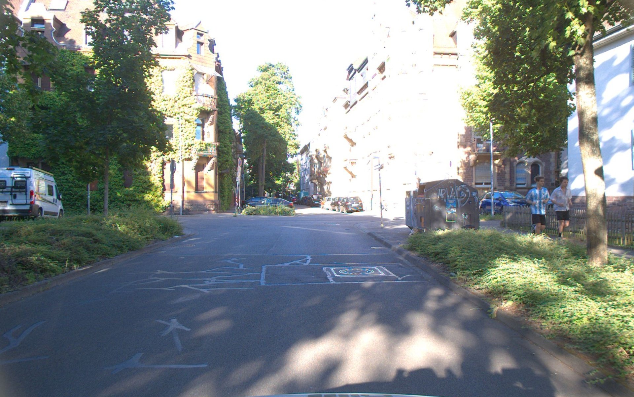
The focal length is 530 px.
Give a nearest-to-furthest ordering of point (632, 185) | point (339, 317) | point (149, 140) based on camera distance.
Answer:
point (339, 317)
point (149, 140)
point (632, 185)

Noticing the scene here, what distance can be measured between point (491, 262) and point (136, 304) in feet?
18.2

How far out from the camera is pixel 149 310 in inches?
289

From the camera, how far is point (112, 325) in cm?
657

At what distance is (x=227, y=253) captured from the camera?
14.3 metres

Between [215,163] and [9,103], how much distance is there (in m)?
17.2

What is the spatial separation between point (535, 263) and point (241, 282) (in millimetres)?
4919

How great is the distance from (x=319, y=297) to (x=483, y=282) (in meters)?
2.50

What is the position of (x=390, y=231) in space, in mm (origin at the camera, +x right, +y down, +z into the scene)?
(2595, 1321, 20261)

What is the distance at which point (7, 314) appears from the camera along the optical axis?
287 inches

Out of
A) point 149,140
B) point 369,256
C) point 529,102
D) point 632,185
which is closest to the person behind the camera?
point 529,102

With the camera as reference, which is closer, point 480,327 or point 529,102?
point 480,327

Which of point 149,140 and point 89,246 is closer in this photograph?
point 89,246

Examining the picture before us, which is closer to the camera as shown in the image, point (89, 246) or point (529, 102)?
point (529, 102)

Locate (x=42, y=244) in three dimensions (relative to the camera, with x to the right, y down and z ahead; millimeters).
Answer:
(-5730, 966, 10916)

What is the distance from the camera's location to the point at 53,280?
946 cm

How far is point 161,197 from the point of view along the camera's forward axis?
3980 cm

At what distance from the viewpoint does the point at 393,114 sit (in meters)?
44.2

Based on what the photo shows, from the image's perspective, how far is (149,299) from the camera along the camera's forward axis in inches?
321

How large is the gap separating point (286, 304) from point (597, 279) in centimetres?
407

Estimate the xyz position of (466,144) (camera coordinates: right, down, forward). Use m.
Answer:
(11.84, -4.01, 43.78)

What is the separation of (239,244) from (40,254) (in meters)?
7.36

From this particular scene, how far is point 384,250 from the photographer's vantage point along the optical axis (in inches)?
570
